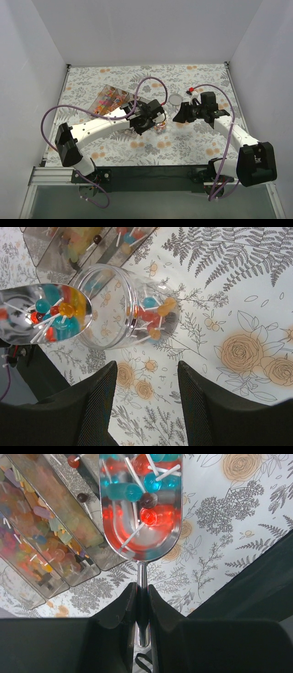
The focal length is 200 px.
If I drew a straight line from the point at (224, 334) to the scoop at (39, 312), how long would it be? About 0.197 m, straight-line.
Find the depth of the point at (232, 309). Looks like 0.209 m.
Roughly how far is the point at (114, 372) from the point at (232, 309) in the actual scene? Close to 0.146 m.
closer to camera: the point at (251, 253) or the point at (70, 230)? The point at (251, 253) is closer to the camera.
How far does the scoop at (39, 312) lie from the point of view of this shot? The scoop at (39, 312) sits about 0.201 m away.
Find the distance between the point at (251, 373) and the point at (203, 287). Around 0.107 m.
